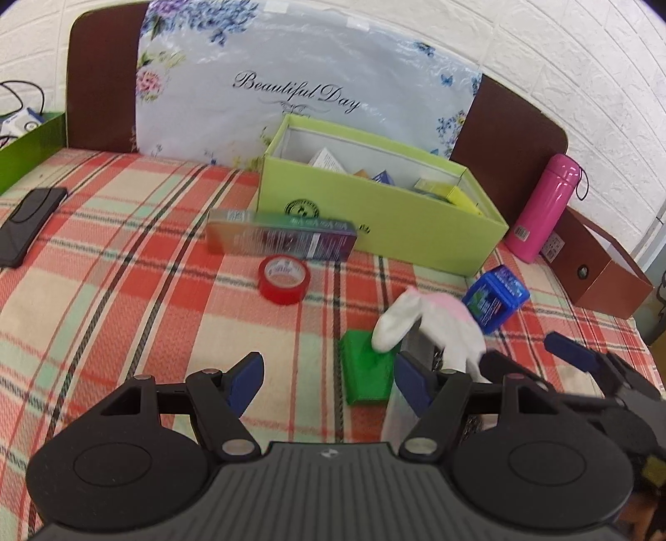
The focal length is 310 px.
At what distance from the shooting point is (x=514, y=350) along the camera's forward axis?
31.0 cm

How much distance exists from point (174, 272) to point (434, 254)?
28.0 centimetres

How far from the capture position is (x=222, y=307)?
25.0 centimetres

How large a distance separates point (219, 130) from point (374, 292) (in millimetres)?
318

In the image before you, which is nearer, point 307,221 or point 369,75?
point 307,221

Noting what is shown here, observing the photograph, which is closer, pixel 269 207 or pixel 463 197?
pixel 269 207

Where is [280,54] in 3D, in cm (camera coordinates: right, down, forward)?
(-6.2, -29.5, 31.8)

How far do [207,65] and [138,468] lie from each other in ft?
1.464

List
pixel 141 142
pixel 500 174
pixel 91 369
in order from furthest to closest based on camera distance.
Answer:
pixel 500 174 → pixel 141 142 → pixel 91 369

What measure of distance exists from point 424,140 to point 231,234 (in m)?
0.308

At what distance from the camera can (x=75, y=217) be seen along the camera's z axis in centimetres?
26.4

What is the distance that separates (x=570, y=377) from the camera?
300mm

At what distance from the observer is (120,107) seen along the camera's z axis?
341 mm

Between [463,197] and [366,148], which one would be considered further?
[366,148]

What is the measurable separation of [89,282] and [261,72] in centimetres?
32.7

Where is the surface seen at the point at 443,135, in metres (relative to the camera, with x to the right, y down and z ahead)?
(0.169, -0.215, 0.394)

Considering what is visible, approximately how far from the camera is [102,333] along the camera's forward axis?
19.5 cm

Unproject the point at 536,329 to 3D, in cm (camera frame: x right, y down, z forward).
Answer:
(28.1, 6.5, 34.7)

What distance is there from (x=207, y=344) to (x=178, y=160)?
1.063 feet

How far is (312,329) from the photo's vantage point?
0.259 metres

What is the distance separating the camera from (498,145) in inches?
15.69

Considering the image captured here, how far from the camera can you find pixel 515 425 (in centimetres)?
5.8

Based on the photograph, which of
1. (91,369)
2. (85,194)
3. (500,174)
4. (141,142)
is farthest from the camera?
(500,174)
